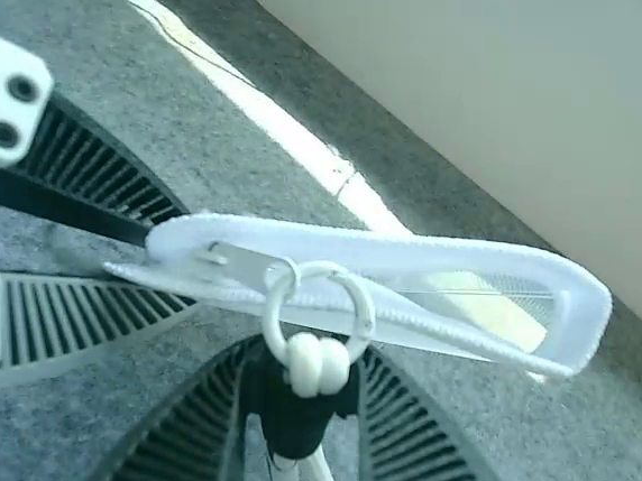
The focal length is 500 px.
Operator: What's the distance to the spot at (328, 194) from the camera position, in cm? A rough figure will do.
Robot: 40 cm
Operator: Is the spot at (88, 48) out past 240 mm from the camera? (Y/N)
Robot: Y
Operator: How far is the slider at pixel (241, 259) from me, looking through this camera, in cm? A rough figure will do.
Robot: 14 cm
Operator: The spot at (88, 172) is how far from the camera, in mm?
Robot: 125 mm
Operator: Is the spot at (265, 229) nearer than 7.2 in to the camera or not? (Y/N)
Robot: Y
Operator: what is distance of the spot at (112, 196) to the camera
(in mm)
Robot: 130 mm
